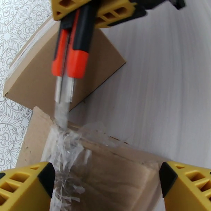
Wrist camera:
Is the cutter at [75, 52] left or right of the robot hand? Left
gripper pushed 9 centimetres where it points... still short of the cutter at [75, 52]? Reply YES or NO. NO
